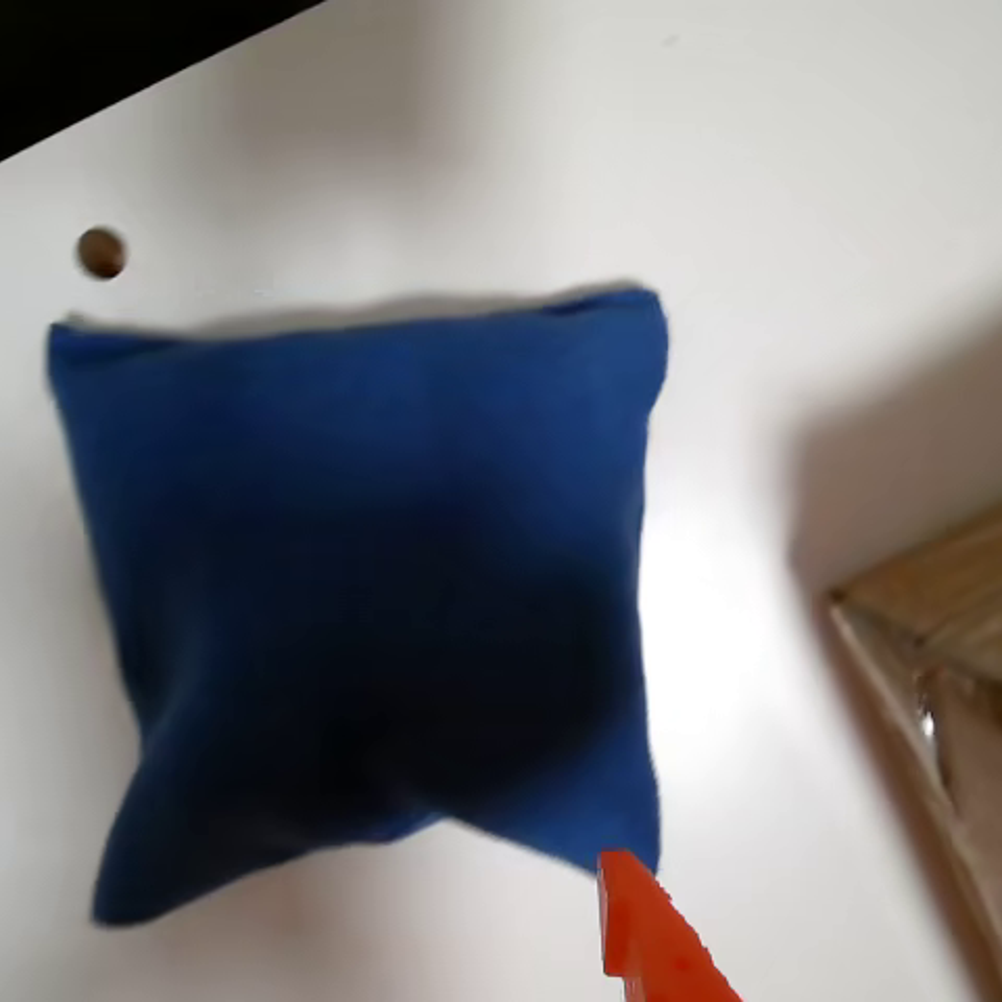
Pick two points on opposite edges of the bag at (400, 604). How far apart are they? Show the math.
Physical size ≈ 8.5 cm
Edges: (113, 624), (635, 589)
Apparent size = √((635 − 113)² + (624 − 589)²) = 523 px
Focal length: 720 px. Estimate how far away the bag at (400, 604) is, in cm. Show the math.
Depth = focal length × physical size ÷ apparent size = 720 × 8.5 ÷ 523 = 11.7 cm
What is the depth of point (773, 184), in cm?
11.5
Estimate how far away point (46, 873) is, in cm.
13.3
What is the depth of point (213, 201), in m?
0.11
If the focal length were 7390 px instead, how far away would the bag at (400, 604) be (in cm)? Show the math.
Depth = focal length × physical size ÷ apparent size = 7390 × 8.5 ÷ 523 = 120.1 cm
